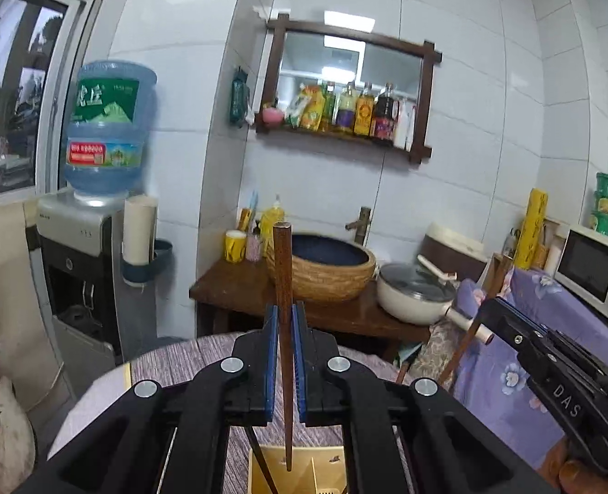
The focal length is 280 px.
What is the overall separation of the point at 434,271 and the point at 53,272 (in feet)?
4.05

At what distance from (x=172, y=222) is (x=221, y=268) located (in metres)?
0.26

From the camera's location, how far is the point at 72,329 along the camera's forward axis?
652 mm

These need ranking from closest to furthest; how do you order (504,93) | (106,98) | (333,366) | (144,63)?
(333,366) → (106,98) → (144,63) → (504,93)

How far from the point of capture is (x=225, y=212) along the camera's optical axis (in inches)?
41.22

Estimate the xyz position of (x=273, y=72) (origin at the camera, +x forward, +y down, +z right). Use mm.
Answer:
(1006, -728, -118)

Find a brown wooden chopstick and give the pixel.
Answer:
[284,279]

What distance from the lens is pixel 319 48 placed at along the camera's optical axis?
0.98m

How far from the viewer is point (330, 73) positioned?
1019 millimetres

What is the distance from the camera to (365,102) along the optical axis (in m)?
0.97

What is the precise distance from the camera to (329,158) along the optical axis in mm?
1124

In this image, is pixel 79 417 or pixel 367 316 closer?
pixel 79 417

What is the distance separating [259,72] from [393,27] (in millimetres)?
652

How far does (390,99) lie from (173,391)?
1123 millimetres

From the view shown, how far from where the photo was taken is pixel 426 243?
3.480 feet

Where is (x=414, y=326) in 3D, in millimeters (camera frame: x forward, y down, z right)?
(833, 257, 360)

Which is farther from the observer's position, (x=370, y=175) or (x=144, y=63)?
(x=370, y=175)

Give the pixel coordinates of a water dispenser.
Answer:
(96, 252)

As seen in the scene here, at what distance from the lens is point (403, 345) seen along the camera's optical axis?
0.89m
